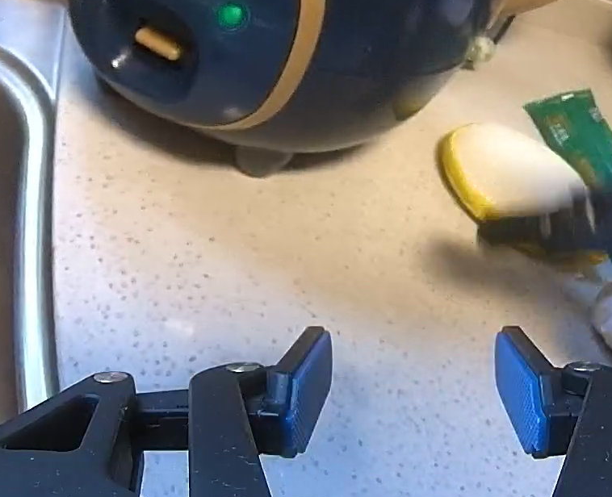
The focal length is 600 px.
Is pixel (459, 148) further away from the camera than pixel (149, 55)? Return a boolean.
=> true
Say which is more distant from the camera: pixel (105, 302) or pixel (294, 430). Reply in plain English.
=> I'd go with pixel (105, 302).
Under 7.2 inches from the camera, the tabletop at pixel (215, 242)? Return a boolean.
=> false
